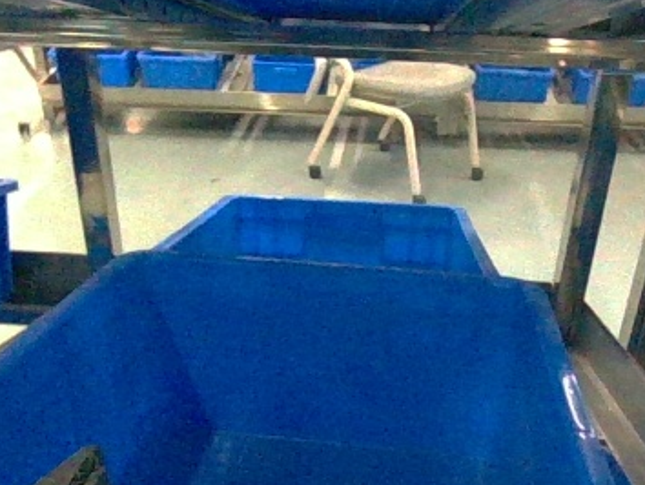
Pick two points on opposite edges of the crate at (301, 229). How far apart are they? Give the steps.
Real span ≈ 33.3 cm
Endpoints: (193, 222), (477, 241)
Span in pixels = sqrt((477 - 193)^2 + (241 - 222)^2) = 285 px
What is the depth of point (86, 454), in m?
0.095
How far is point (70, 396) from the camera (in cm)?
48.3
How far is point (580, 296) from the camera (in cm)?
94.4
